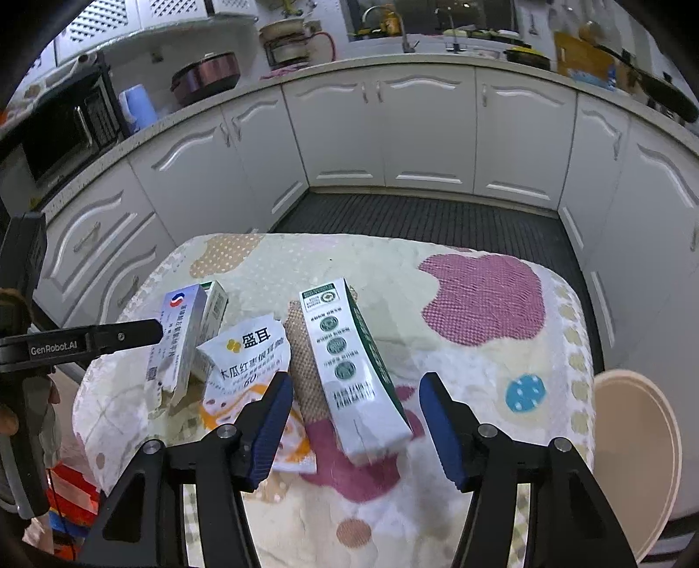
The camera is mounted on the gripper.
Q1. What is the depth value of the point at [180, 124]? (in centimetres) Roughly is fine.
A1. 59 cm

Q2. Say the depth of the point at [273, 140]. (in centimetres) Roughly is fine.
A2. 105 cm

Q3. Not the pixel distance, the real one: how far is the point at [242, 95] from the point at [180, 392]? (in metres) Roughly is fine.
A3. 1.18 m

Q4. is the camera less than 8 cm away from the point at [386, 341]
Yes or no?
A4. no

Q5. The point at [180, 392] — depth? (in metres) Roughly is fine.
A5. 0.17 m

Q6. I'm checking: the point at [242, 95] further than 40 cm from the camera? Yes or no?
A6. yes

